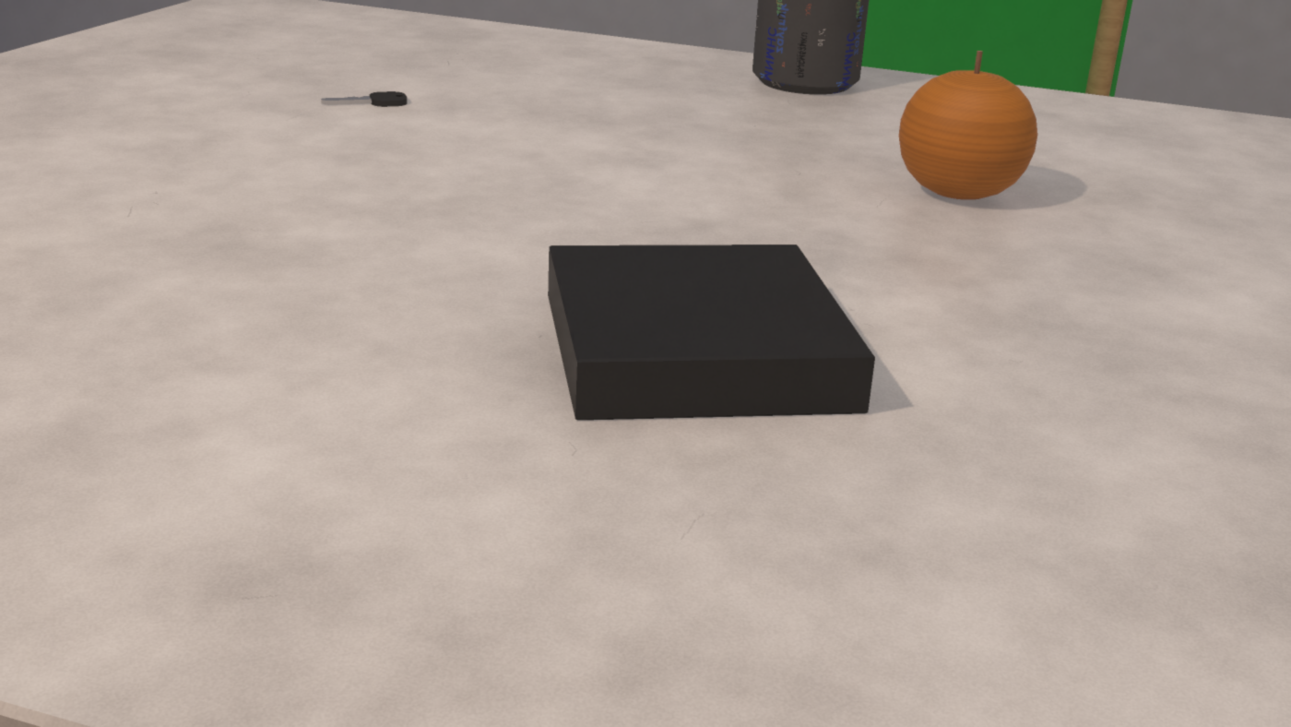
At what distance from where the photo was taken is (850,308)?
536mm

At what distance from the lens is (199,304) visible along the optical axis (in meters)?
0.508

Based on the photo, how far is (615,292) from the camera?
48.2 cm

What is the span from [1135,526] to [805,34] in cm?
47.8

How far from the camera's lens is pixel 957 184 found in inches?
25.29

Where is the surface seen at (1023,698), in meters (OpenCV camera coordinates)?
(0.087, 0.077, 0.326)

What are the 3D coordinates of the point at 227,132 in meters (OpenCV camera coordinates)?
(-0.208, -0.115, 0.704)

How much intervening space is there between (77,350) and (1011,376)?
31.5 centimetres

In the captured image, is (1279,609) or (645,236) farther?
(645,236)

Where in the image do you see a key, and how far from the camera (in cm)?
(373,99), 76.2 cm

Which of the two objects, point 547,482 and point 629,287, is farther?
point 629,287

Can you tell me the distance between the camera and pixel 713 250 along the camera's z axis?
52.5 centimetres

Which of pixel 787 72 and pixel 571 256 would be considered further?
pixel 787 72

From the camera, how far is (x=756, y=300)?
1.583 ft

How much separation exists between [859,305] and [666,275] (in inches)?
3.33

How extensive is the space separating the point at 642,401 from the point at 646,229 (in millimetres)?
178

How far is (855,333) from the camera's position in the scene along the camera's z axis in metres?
0.461

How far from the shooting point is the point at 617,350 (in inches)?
17.30
